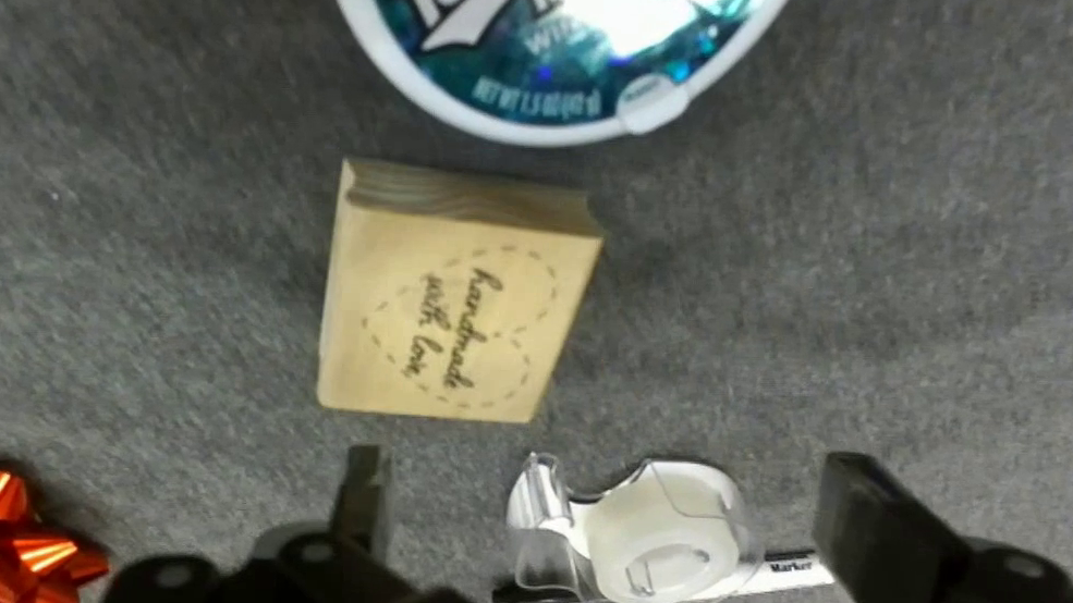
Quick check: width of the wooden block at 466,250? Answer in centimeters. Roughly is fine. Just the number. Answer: 5
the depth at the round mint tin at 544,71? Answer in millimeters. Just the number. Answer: 138
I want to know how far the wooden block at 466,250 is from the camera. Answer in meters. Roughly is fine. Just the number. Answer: 0.15
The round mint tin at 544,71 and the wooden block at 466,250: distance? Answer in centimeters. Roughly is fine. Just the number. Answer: 4
